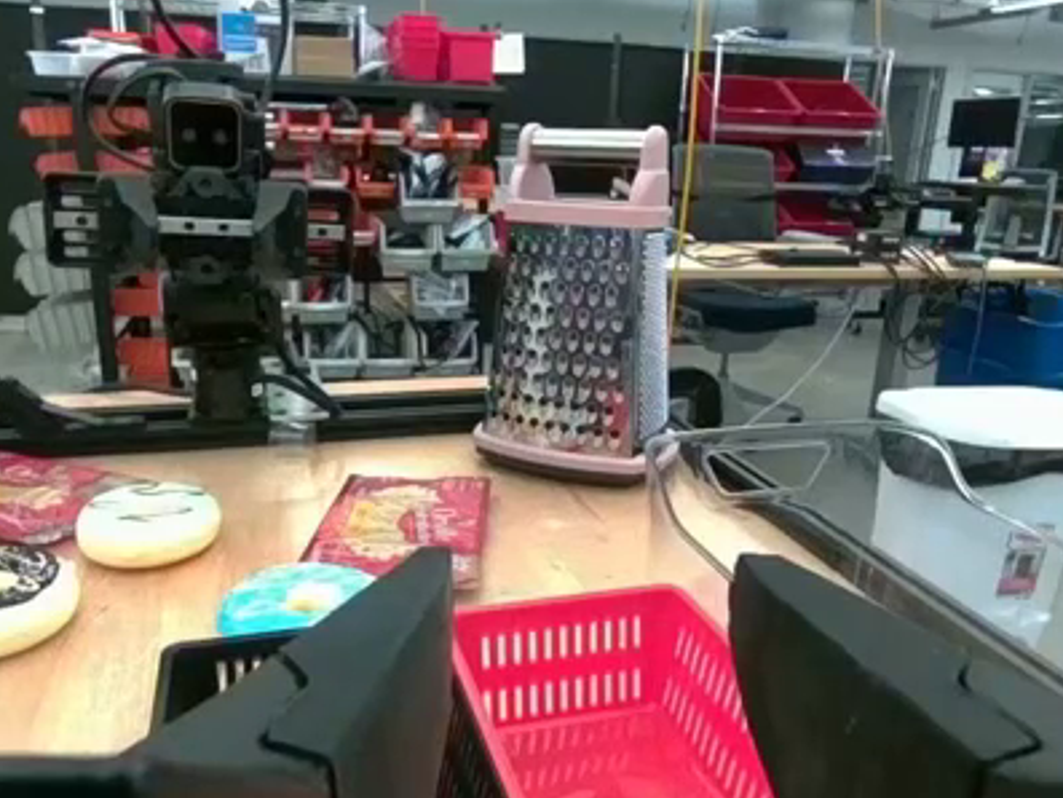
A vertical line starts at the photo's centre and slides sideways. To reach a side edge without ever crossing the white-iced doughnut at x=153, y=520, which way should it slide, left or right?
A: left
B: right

B

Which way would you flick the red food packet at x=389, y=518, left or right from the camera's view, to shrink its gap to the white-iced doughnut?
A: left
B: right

A

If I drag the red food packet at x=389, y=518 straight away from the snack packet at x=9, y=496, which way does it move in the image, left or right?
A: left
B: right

B

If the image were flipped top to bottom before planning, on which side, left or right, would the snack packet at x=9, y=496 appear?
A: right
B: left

B

